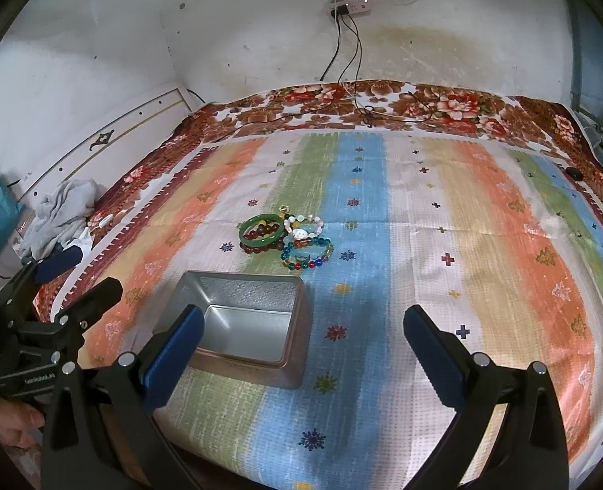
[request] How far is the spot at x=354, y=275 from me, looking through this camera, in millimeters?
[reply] The spot at x=354, y=275 sits about 301 mm away.
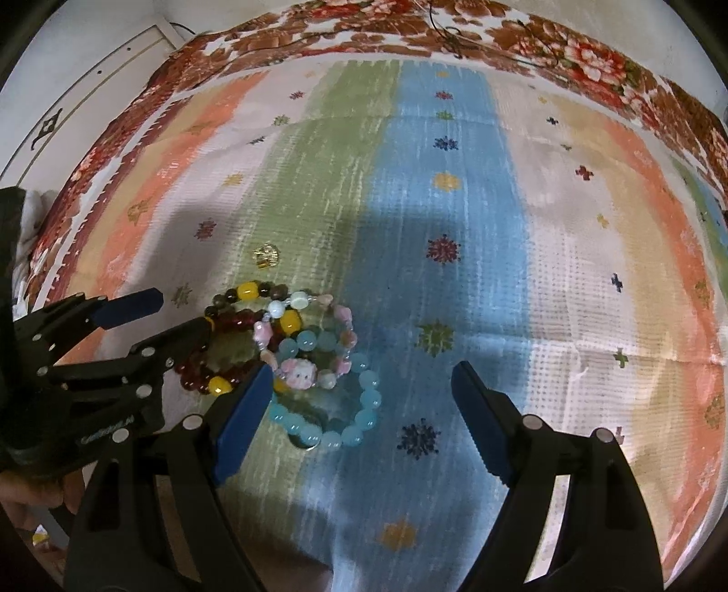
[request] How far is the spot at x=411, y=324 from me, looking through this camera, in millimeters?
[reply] The spot at x=411, y=324 sits about 158 mm away.
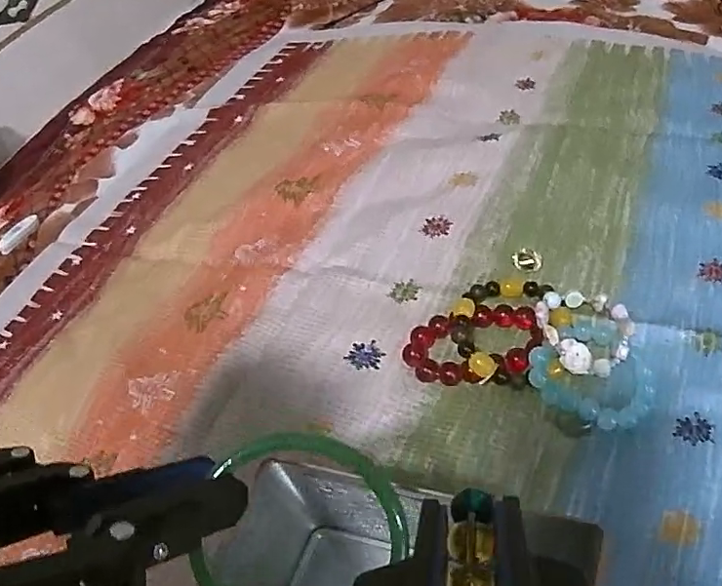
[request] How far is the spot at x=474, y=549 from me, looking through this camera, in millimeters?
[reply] The spot at x=474, y=549 sits about 112 mm away.
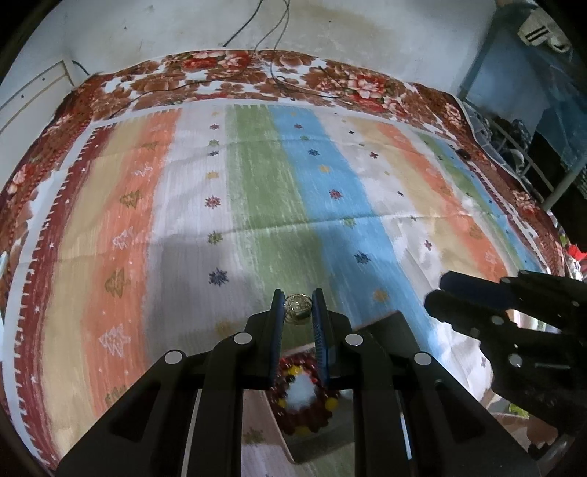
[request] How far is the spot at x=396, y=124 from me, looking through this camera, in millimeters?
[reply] The spot at x=396, y=124 sits about 650 mm away.
